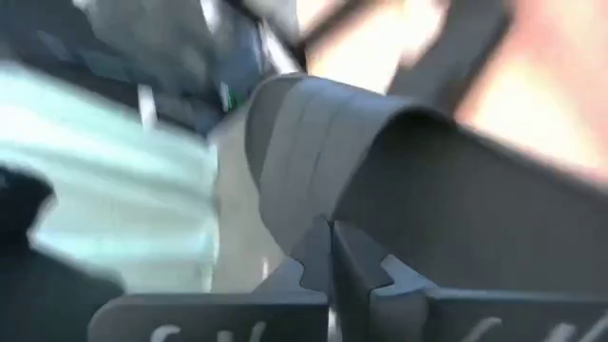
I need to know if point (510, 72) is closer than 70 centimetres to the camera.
yes
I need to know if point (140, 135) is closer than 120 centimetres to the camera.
no
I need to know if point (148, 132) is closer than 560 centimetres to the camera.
yes
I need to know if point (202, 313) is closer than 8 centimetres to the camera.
yes
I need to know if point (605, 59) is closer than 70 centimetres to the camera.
yes
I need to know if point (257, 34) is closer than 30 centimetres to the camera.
no
